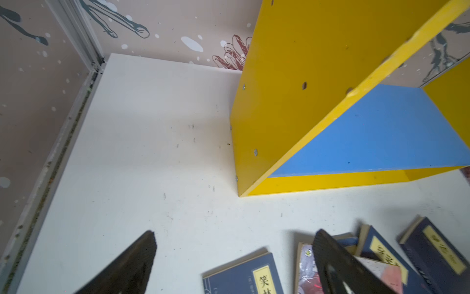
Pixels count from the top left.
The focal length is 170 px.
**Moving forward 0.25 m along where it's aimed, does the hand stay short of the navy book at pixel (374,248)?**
nope

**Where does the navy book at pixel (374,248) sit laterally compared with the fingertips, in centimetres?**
29.8 right

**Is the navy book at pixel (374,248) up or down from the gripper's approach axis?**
down

